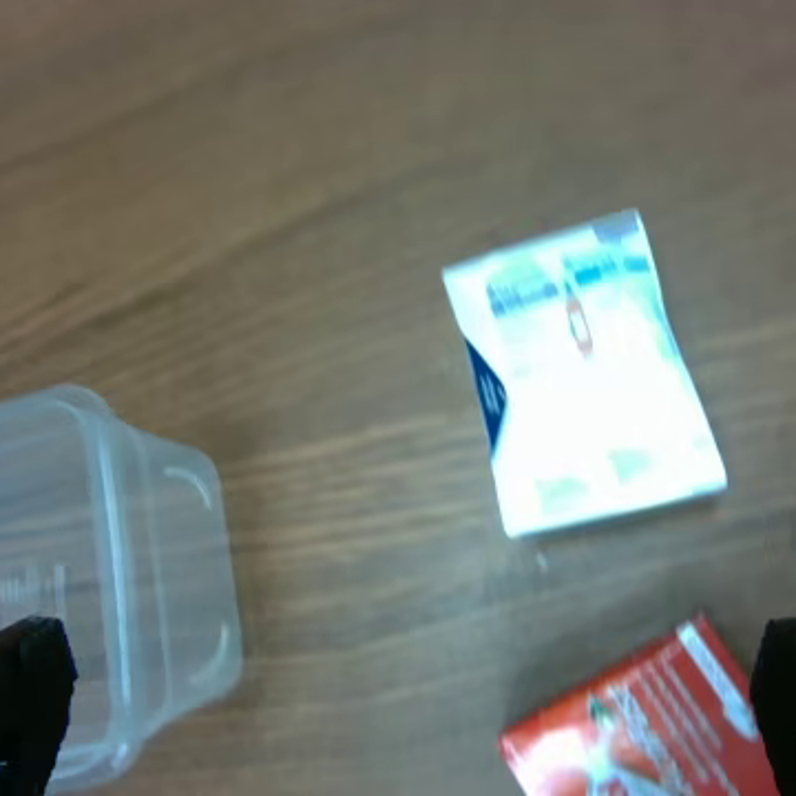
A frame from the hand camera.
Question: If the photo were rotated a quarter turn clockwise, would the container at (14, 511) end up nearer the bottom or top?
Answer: Top.

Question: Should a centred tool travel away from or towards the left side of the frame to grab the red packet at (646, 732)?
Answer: Away from.

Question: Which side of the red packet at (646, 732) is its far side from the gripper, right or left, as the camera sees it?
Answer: Right.

